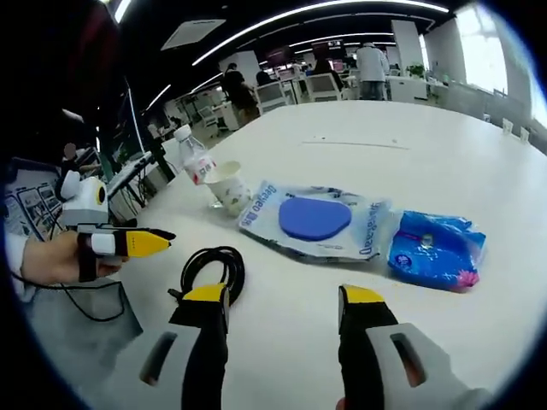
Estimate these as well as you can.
With view-space z negative in front of the camera, would the small blue packet @ <420, 248> or the cup have a z of smaller magnitude? Answer the cup or the small blue packet @ <420, 248>.
the small blue packet
For the small blue packet @ <420, 248> to be deleted by the crop, which half of the frame should be trimmed off, right or left?
right
Measuring how far the cup is from the small blue packet @ <420, 248>, with the tape's end hooked on the small blue packet @ <420, 248>, which way does the tape run across the photo: right or left?
left
If the picture were mirrored top-to-bottom, would the small blue packet @ <420, 248> then sit nearer the bottom edge than the cup?
no
In a top-to-bottom list of what's in the photo, would the bottle @ <197, 161> be placed after the small blue packet @ <420, 248>?
no
